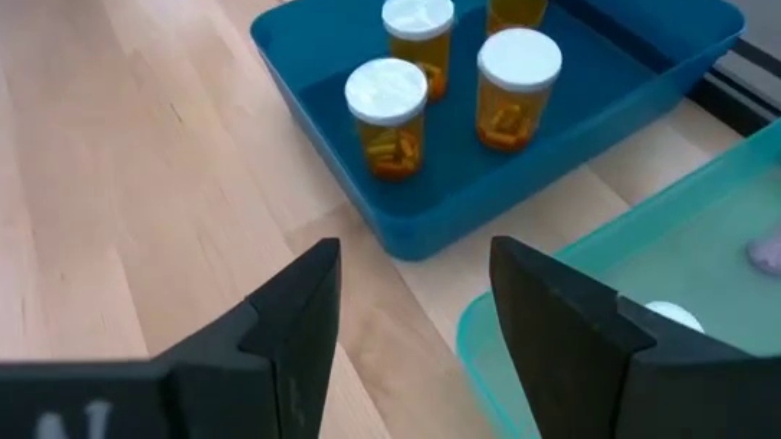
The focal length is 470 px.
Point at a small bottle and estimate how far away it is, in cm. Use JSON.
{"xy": [519, 59], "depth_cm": 26.3}
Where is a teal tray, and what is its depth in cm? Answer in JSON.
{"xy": [663, 254], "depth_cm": 26.3}
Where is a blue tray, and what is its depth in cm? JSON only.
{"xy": [642, 29], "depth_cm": 33.3}
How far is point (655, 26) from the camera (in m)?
0.32
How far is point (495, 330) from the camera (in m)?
0.24
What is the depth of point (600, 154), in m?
0.30
